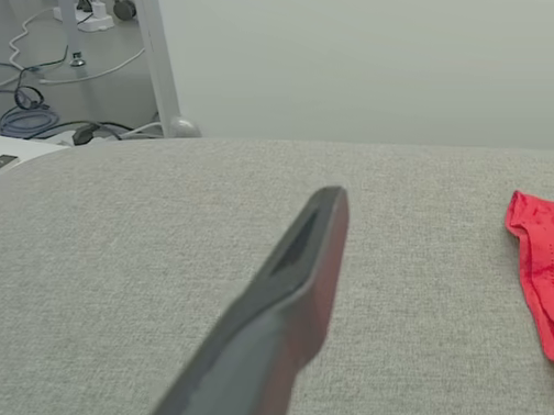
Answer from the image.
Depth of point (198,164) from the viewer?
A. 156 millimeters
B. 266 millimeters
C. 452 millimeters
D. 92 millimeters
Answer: C. 452 millimeters
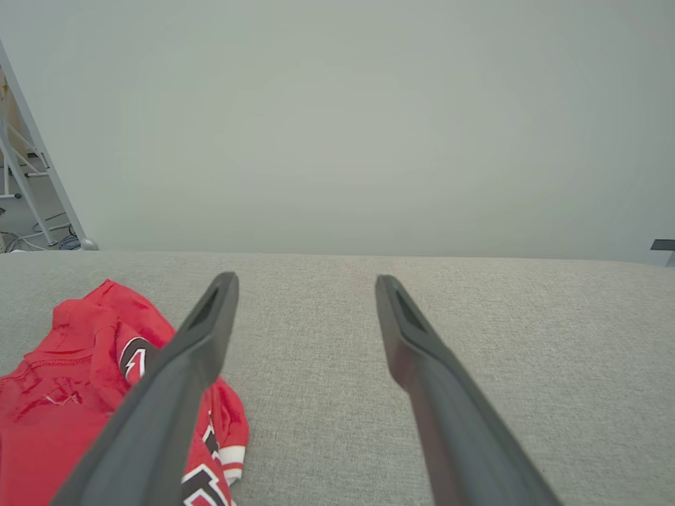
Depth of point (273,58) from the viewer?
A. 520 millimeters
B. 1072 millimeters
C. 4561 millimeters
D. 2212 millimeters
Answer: A. 520 millimeters
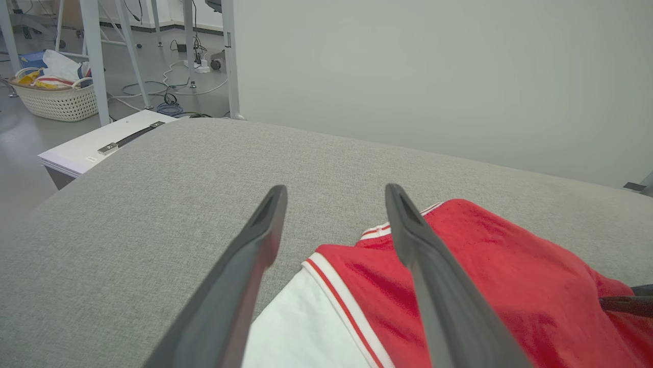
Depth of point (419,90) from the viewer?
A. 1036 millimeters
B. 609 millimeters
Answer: B. 609 millimeters
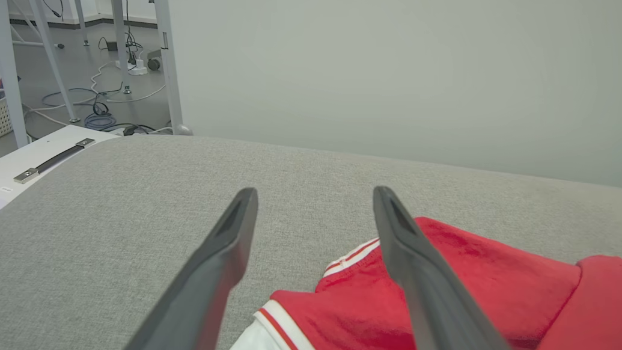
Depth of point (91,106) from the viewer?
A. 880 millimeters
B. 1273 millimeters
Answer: B. 1273 millimeters
